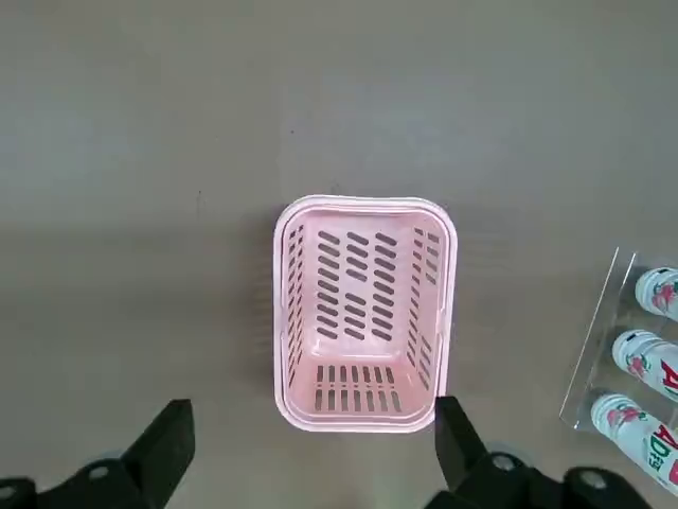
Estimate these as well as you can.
* **width of the pink basket near (x=363, y=265):** 19.7 cm
* **estimated depth of the pink basket near (x=363, y=265):** 60.3 cm
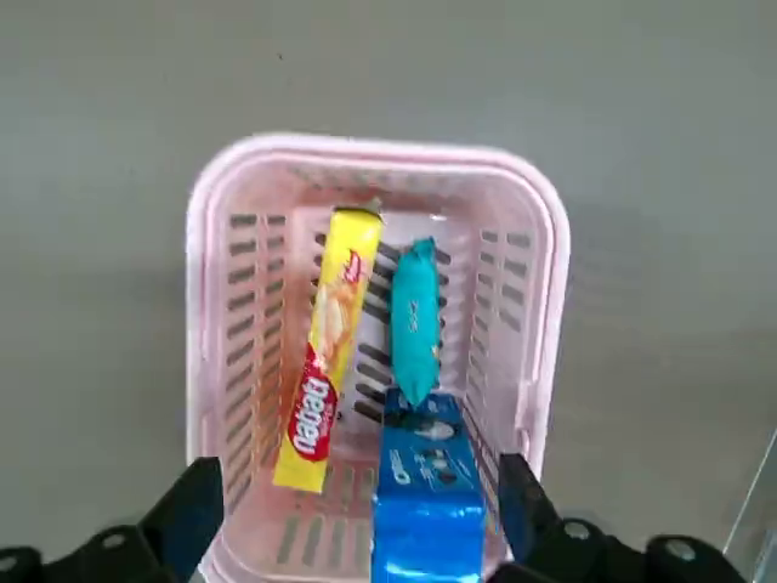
* **width of the blue pouch near (x=414, y=286):** 3.6 cm
* **estimated depth of the yellow packet near (x=355, y=227):** 29.7 cm
